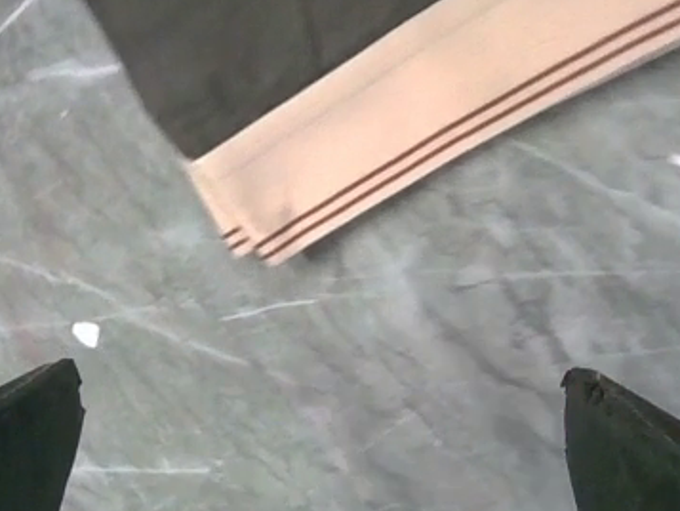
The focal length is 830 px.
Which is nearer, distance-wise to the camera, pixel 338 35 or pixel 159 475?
pixel 338 35

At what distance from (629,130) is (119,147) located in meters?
0.144

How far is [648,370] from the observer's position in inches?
8.25

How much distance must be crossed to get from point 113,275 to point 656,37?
0.550ft

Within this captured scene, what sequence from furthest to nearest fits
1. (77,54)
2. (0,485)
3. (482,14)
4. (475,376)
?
(77,54)
(475,376)
(482,14)
(0,485)

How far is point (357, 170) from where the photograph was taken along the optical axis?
21.9 cm

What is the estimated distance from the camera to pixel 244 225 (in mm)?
233

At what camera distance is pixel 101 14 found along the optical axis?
240 mm

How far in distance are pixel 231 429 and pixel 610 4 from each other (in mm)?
160

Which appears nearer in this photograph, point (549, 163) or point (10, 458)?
point (10, 458)

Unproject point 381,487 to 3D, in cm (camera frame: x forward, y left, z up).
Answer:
(24.2, -1.2, -6.8)

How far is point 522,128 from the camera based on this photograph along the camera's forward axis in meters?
0.208

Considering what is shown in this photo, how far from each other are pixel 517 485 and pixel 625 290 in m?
0.063

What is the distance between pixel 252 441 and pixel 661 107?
14.9 centimetres

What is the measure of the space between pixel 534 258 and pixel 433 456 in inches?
2.55

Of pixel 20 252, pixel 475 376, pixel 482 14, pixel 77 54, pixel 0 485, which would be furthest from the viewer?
pixel 20 252

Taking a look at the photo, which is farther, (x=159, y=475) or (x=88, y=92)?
(x=159, y=475)

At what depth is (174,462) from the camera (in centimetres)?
26.5

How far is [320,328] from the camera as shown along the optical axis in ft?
0.779

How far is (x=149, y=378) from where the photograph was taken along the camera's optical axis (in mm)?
261

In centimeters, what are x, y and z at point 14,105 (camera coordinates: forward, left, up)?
(25.6, 10.0, 4.6)

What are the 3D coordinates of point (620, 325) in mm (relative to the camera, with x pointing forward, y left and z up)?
(210, -71, -18)

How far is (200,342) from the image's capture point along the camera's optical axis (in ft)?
0.825
